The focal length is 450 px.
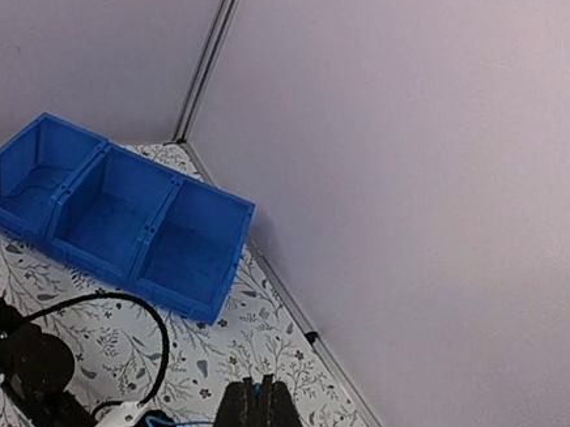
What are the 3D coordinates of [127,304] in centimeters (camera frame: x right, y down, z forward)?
(-25.5, 15.3, 68.9)

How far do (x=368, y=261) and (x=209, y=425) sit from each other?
356 millimetres

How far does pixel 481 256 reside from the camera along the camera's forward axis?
56.7cm

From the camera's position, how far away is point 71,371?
1.186 feet

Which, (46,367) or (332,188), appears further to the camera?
(332,188)

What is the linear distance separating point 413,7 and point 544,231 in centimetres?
37.0

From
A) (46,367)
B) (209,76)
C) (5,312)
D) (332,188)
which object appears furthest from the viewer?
(209,76)

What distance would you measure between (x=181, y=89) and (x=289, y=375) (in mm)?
712

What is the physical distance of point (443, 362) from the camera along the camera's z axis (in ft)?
2.047

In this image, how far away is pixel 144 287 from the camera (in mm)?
671

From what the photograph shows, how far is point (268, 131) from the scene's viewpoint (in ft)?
2.876

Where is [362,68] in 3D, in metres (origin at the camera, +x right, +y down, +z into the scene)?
(0.128, -0.232, 0.687)

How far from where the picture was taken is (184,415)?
590 millimetres

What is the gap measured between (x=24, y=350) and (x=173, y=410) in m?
0.305

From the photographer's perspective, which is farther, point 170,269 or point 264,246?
point 264,246

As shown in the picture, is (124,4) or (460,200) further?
(124,4)

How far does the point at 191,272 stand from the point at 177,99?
1.576ft

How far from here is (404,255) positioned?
66.7cm

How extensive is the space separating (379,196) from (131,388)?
0.474 m

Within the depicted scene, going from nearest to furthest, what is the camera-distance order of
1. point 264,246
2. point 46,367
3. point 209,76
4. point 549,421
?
point 46,367
point 549,421
point 264,246
point 209,76

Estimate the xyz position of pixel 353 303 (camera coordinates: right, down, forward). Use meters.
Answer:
(0.118, 0.155, 0.753)

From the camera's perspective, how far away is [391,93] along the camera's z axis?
25.59 inches

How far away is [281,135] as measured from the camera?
2.797 feet
